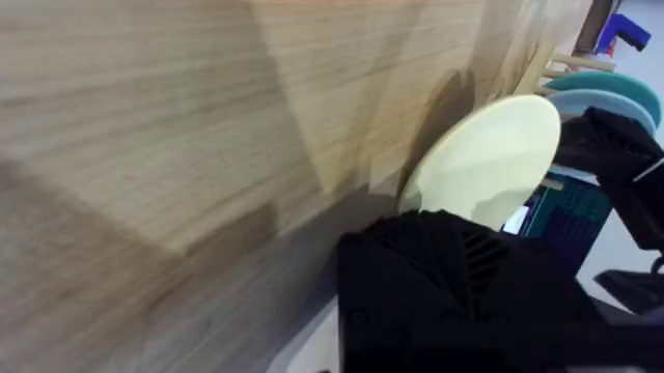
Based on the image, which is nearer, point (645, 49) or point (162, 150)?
point (162, 150)

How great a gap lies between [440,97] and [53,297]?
0.173 metres

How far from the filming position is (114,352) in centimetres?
7.9

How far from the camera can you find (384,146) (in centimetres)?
15.6

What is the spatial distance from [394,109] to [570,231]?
252.3 centimetres

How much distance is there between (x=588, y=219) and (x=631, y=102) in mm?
2261

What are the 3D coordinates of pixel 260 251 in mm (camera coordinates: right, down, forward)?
(-20, 18, 110)

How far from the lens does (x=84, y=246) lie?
0.065 m

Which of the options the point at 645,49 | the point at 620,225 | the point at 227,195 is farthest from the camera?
the point at 620,225

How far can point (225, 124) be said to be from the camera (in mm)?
81

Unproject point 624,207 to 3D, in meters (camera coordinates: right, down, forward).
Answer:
(0.233, 0.014, 0.299)

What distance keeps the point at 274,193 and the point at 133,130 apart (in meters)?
0.046

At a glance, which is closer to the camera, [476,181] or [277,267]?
[277,267]

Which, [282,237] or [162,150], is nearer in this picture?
[162,150]

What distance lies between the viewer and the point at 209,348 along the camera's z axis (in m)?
0.107

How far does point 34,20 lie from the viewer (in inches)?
1.90

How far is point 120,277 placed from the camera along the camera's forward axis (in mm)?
73

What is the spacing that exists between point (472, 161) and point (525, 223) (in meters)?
2.430

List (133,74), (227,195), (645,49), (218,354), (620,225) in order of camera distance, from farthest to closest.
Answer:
(620,225) > (645,49) > (218,354) > (227,195) > (133,74)

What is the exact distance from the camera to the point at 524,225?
234.0 cm

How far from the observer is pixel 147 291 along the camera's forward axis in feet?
0.264

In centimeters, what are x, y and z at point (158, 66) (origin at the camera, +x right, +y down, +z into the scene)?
(-2.9, -2.1, 6.4)

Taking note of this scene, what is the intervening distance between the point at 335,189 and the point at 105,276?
0.259ft
